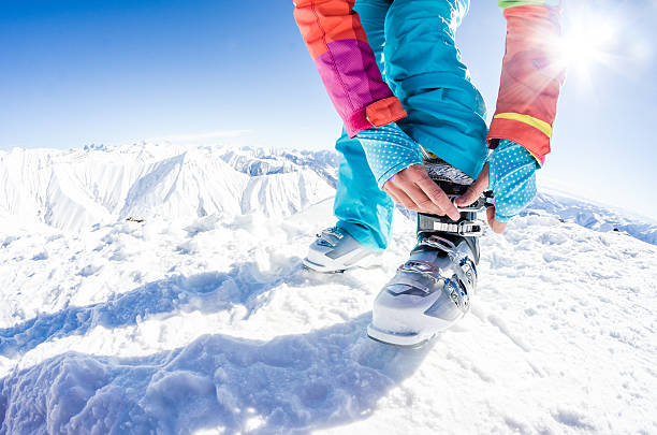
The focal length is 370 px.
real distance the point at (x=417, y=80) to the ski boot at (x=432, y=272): 39 centimeters.
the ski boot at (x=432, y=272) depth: 69 centimeters.
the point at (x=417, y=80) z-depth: 75 centimeters.
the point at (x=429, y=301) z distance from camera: 65 centimeters.
